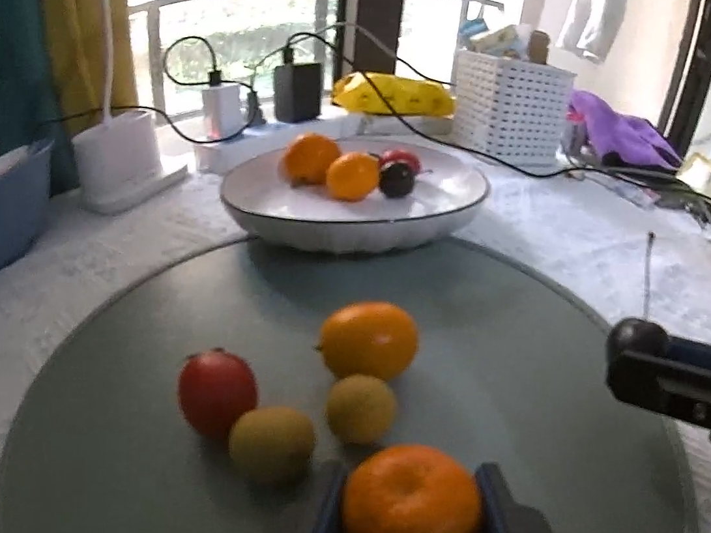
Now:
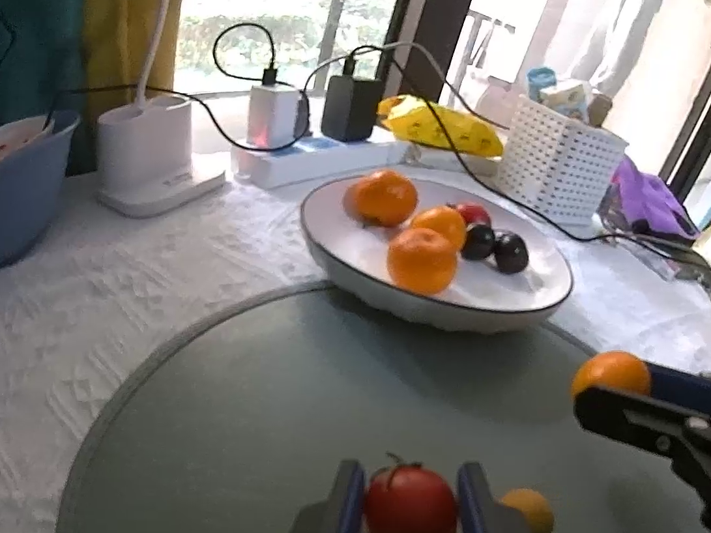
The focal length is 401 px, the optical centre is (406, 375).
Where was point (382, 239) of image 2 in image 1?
[313, 195]
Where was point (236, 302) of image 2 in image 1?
[171, 261]
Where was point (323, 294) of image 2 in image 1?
[245, 244]
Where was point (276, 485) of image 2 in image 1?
[160, 388]
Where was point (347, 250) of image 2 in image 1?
[270, 207]
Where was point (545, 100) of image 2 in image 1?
[477, 47]
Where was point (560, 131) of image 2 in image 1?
[494, 72]
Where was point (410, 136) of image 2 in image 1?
[361, 108]
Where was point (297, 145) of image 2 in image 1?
[246, 132]
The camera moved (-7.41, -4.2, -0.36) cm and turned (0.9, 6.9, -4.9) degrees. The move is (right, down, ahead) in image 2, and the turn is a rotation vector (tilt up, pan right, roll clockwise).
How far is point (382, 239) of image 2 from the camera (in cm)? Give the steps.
In image 1: (313, 195)
Lens distortion: too large to triangulate
Depth by eye ≈ 25.7 cm
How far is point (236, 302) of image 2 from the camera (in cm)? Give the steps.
In image 1: (171, 261)
Lens distortion: too large to triangulate
Depth by eye ≈ 19.6 cm
